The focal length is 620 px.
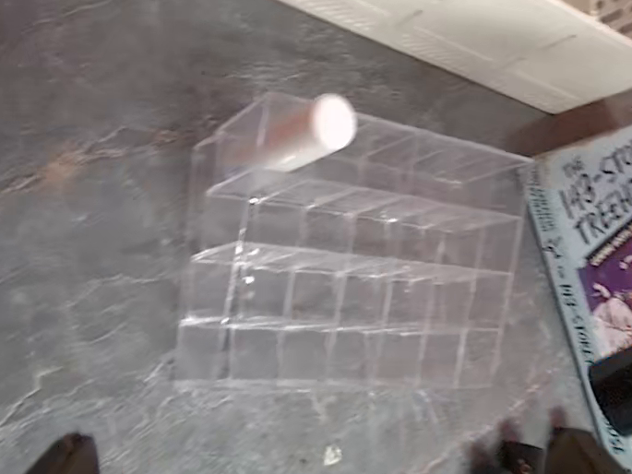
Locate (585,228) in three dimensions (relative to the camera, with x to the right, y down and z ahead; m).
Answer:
(0.170, -0.008, 0.397)

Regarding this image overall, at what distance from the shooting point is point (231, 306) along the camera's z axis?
0.281 meters

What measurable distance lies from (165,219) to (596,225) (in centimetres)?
27.7

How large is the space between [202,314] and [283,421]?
5.8 centimetres

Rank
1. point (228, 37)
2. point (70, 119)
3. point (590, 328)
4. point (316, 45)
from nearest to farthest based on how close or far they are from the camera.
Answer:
point (70, 119) → point (228, 37) → point (316, 45) → point (590, 328)

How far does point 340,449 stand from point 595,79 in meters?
0.250

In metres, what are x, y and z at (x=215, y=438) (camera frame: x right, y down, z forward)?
(-0.041, 0.073, 0.273)

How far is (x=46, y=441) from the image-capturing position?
0.239m

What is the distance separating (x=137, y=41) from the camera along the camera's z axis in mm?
268

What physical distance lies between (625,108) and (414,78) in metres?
0.224

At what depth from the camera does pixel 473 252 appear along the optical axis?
371 millimetres

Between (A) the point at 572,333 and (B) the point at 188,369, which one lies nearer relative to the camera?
(B) the point at 188,369

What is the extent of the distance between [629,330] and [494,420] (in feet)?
0.371

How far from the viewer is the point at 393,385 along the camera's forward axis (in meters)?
0.326

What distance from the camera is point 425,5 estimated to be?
0.306 meters

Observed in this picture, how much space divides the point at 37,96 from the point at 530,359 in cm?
30.0

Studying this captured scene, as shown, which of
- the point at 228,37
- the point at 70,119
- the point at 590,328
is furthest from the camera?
the point at 590,328

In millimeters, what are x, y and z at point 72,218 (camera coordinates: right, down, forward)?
(-95, -9, 249)

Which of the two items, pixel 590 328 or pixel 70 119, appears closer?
pixel 70 119

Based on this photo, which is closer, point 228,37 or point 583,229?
point 228,37

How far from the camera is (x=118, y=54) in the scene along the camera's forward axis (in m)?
0.263

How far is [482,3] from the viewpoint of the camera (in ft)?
0.980

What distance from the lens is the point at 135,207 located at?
0.262 m
